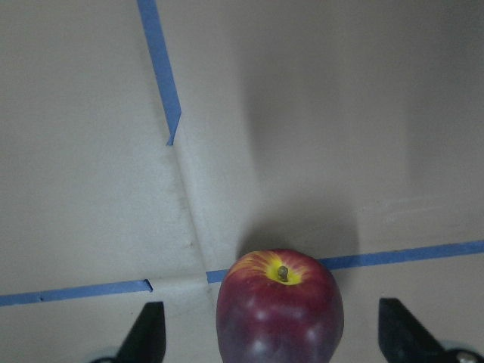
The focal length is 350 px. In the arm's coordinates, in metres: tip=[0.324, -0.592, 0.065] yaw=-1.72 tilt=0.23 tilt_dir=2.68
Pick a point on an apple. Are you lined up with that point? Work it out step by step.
Apple: pixel (280, 305)
Where the gripper would land: (269, 232)
Error right in the picture ≈ 0.006 m
Error up in the picture ≈ -0.015 m
Picture right, in the arm's axes = (cos(yaw), sin(yaw)) = (cos(-1.72), sin(-1.72)) = (-0.149, -0.989)
Picture up, in the arm's axes = (-sin(yaw), cos(yaw)) = (0.989, -0.149)
Move = error right × picture right + error up × picture up = 0.006 × (-0.149, -0.989) + (-0.015) × (0.989, -0.149) = (-0.016, -0.004) m
New position = tip + move = (0.324, -0.592) + (-0.016, -0.004) = (0.308, -0.596) m
Distance to move = √((-0.016)² + (-0.004)²) = 0.016 m
Lined up (within 0.02 m)? 0.016 < 0.02, so yes
